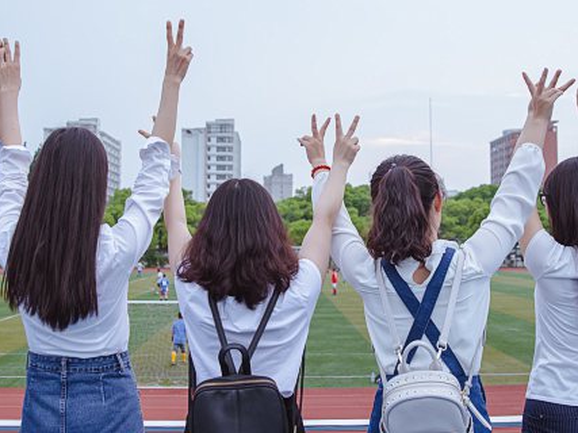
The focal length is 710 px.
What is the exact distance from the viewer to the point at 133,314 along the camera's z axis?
23995mm

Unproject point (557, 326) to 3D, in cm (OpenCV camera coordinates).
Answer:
(92, 38, 239)

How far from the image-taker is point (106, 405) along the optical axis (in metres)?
2.24

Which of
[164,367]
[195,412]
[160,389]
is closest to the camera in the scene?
[195,412]

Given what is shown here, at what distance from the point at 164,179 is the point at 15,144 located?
1.80 feet

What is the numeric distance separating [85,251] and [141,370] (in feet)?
45.6

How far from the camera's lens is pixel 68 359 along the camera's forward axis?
2.23 meters

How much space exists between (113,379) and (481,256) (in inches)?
47.8

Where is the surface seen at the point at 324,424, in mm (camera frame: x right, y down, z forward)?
(163, 955, 3250)

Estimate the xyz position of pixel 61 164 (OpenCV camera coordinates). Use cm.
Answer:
(-69, -16, 220)

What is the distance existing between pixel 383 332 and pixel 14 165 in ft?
4.42

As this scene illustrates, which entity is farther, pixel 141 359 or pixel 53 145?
pixel 141 359

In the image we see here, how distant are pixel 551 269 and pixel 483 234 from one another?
317 mm

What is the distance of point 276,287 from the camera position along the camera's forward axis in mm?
2076

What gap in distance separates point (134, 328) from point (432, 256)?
20.6 m

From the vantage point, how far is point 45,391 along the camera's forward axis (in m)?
2.24

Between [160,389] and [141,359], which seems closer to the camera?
[160,389]

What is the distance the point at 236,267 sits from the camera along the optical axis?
206cm

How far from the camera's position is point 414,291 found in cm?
212

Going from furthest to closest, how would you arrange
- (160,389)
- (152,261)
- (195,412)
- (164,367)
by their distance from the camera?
(152,261), (164,367), (160,389), (195,412)

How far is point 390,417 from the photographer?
1.96 meters

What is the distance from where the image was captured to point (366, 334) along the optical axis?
21.3 meters

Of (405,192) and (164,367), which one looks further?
(164,367)
